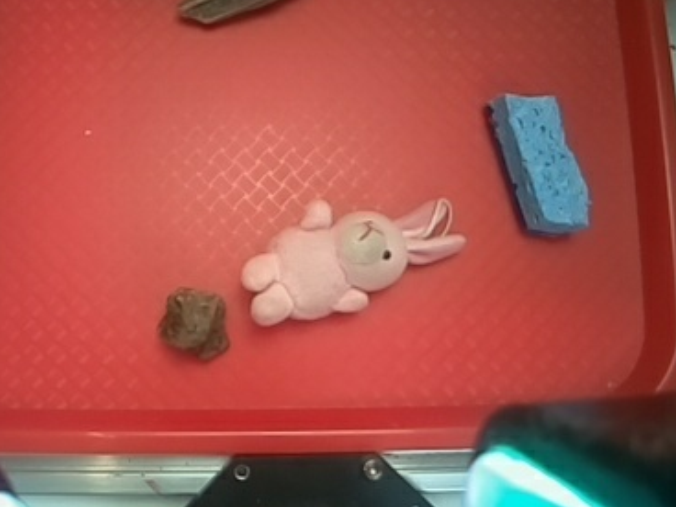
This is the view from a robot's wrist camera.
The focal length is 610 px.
### Turn the image upside down: which of the blue sponge or the pink plush rabbit would now appear lower?
(A) the blue sponge
(B) the pink plush rabbit
A

### On a slide of this picture viewed from its printed side, which way from the pink plush rabbit is the blue sponge, right or left?
(A) left
(B) right
B

### Which direction, right or left, must x grow across the image so that the blue sponge gets a larger x than the pink plush rabbit?
(A) left
(B) right
B

### Trimming the image upward from its lower edge, which of the blue sponge or the pink plush rabbit is the last to be trimmed off?
(A) the pink plush rabbit
(B) the blue sponge
B

